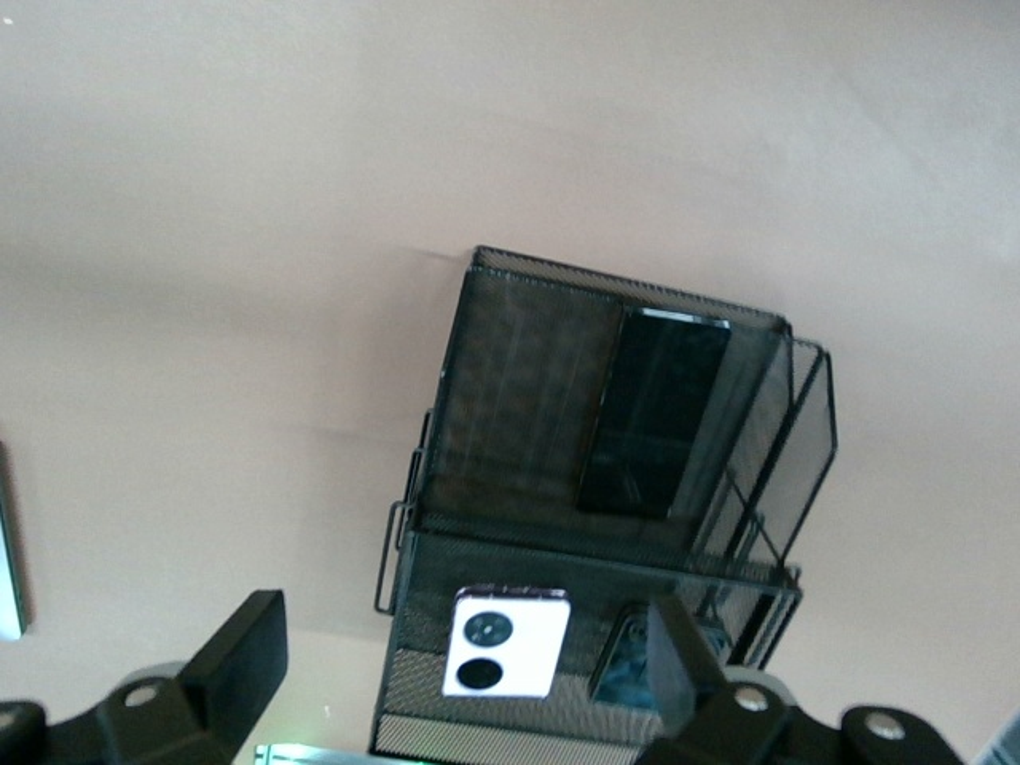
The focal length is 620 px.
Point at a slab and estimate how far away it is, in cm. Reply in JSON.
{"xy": [654, 411], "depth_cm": 46.6}
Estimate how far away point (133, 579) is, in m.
0.552
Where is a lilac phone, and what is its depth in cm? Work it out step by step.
Location: (507, 643)
Endpoints: (450, 644), (561, 644)
Span in the image = 561 − 450 = 111 px
Actual span ≈ 7.2 cm
Depth = focal length × actual span / span in the image = 620 × 7.2 / 111 = 40.2 cm
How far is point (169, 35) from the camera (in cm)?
38.5
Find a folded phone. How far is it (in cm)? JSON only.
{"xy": [625, 660], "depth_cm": 42.3}
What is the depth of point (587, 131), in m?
0.413
